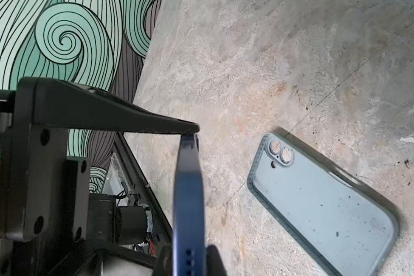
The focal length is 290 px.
- more remote of the phone at (188, 213) and the case at (324, 213): case
- the case at (324, 213) grip opening (millimetres): 83
- the case at (324, 213)–the phone at (188, 213) distance (millimetres): 248
